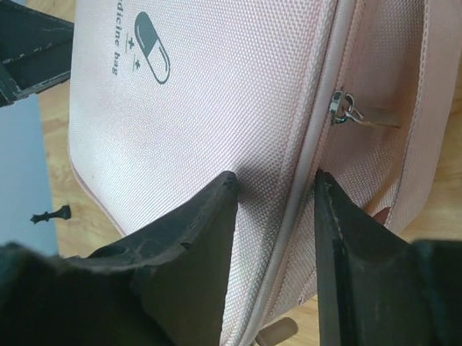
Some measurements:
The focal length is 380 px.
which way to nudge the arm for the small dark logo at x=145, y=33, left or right Left
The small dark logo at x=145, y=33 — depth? Approximately 18.6 cm
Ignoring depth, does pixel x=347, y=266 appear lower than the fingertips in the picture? Yes
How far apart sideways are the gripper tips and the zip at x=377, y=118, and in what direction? Right by 4.0 cm
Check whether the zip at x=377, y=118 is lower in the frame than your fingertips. No
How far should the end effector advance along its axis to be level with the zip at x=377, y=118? Approximately 1.1 cm
